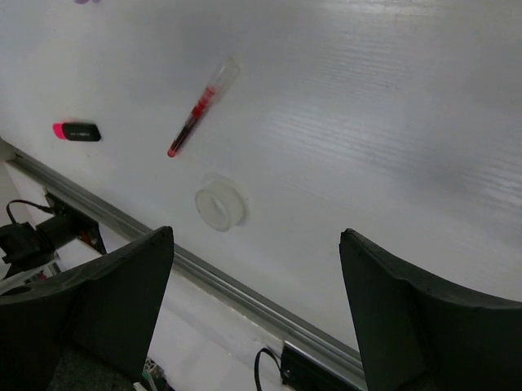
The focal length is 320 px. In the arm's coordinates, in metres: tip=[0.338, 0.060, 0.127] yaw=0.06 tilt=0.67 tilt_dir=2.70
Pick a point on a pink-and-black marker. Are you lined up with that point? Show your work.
Pink-and-black marker: at (77, 130)
Spot straight below the gripper: (351, 149)
Error right in the image ≈ -0.387 m
Error up in the image ≈ -0.066 m, after correcting for the viewing angle (in raw pixels, the point is above the landing spot)
Image right, in the arm's axes = (cos(yaw), sin(yaw)) = (cos(0.06), sin(0.06)) = (0.998, 0.060)
Image up, in the arm's axes = (-sin(yaw), cos(yaw)) = (-0.060, 0.998)
Move = error right * image right + error up * image up = -0.387 * (0.998, 0.060) + (-0.066) * (-0.060, 0.998) = (-0.382, -0.089) m
Target = tip + move = (0.338, 0.060) + (-0.382, -0.089) = (-0.044, -0.029) m
Length of the move = sqrt((-0.382)^2 + (-0.089)^2) = 0.392 m
Lined up (within 0.02 m)? 0.392 >= 0.02, so no
